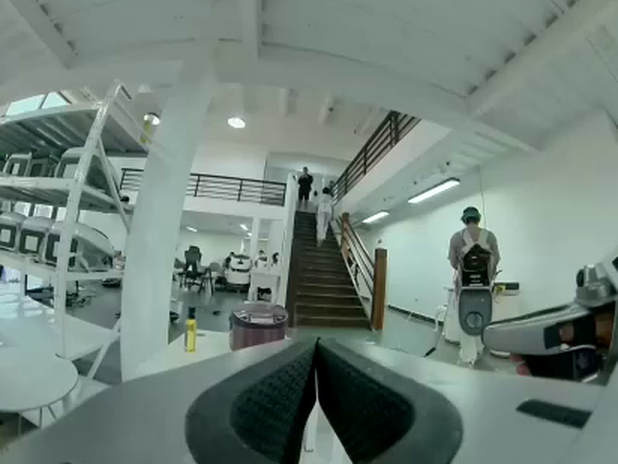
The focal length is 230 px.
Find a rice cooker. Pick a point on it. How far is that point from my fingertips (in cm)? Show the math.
Where the fingertips would meet: pixel (327, 332), depth ≈ 11.0 cm
Rice cooker: pixel (258, 328), depth ≈ 81.1 cm
Forward = object depth − fingertip depth = 81.1 − 11.0 = 70.1 cm
Right of the fingertips ≈ -21.2 cm
Down from the fingertips ≈ 32.8 cm
Straight-line distance = √(forward² + right² + down²) = √(70.1² + (-21.2)² + 32.8²) = 80.2 cm
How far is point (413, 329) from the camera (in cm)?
326.4
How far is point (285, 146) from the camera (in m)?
7.813
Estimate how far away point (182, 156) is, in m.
1.341
